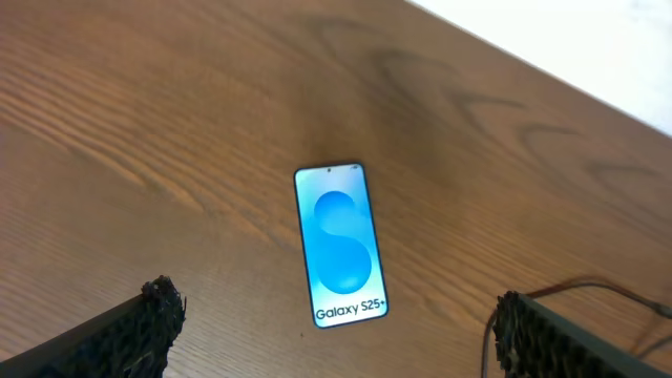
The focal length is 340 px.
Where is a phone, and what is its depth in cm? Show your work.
Position in the image: (343, 267)
Edges: (330, 166), (351, 321)
Apparent span = √((351 − 330)² + (321 − 166)²) = 156 px
True span ≈ 15.4 cm
Depth = focal length × true span / apparent span = 340 × 15.4 / 156 = 33.6 cm
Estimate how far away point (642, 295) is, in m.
0.403
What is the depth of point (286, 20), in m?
0.393
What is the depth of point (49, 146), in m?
0.314
